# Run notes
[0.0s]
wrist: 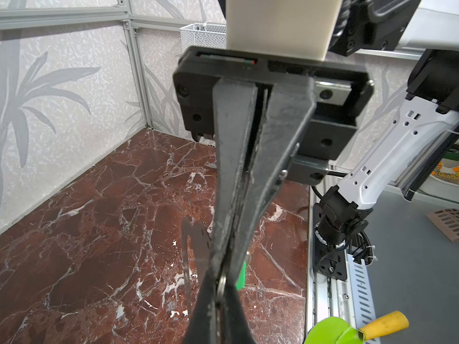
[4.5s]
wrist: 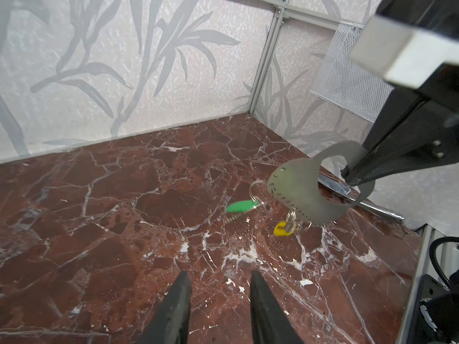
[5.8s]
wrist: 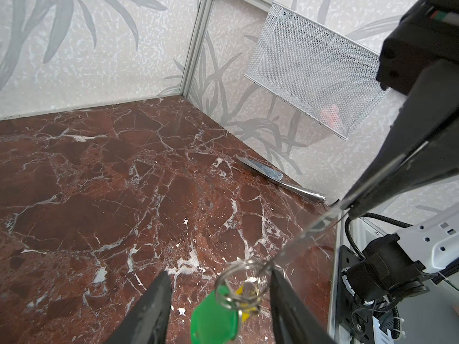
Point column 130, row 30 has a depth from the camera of 517 mm.
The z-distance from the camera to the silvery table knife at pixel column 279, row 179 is 617 mm.
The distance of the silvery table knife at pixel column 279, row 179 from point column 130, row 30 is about 586 mm.
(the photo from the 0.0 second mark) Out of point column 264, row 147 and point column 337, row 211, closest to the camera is point column 264, row 147.
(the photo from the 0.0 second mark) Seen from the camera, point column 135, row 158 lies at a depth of 684 mm.
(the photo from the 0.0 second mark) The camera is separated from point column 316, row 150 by 124 mm.
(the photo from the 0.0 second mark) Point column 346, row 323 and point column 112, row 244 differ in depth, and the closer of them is point column 346, row 323.
